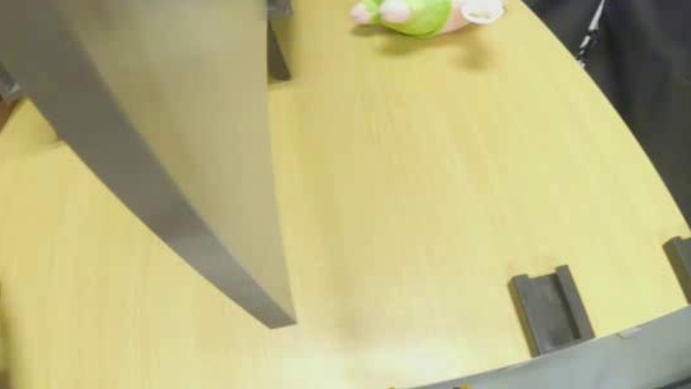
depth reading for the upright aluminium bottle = Not in this picture
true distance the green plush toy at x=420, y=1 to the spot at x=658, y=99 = 935 mm
